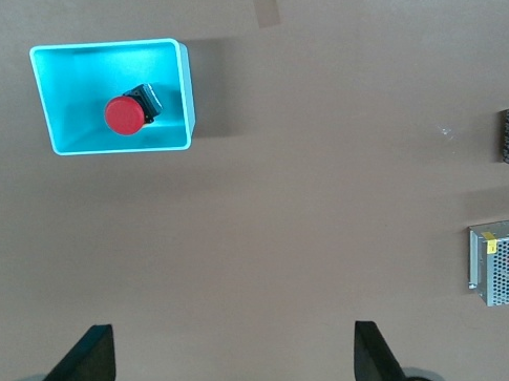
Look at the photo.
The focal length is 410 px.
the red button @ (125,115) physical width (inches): 1.5
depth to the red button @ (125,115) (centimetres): 39.2
